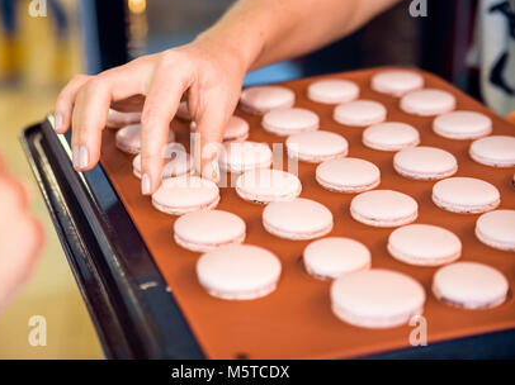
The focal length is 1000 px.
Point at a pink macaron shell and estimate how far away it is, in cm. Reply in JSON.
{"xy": [377, 298], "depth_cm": 47.9}
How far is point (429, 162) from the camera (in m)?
0.601
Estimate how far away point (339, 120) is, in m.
0.675
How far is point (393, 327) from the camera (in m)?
0.472
